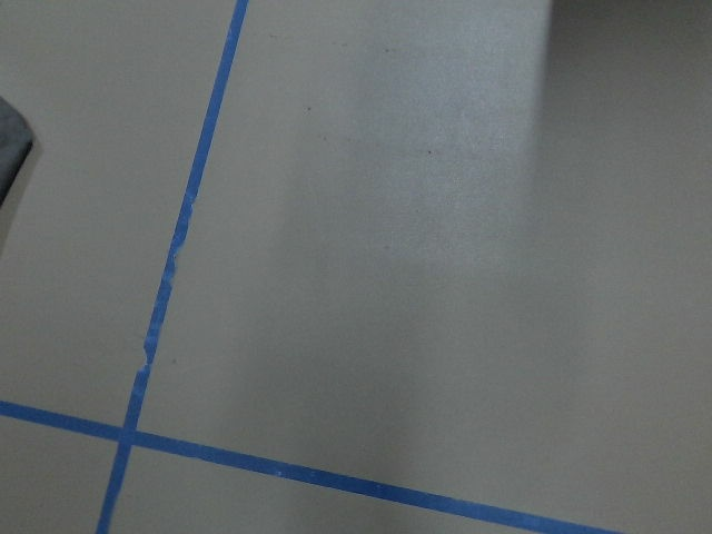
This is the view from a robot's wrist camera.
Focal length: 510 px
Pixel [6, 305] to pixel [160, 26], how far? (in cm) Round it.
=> 26
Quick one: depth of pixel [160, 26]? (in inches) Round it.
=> 17
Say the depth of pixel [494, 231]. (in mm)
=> 375
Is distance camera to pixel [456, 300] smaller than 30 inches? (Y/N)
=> Y.
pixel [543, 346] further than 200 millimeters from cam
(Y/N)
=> Y.
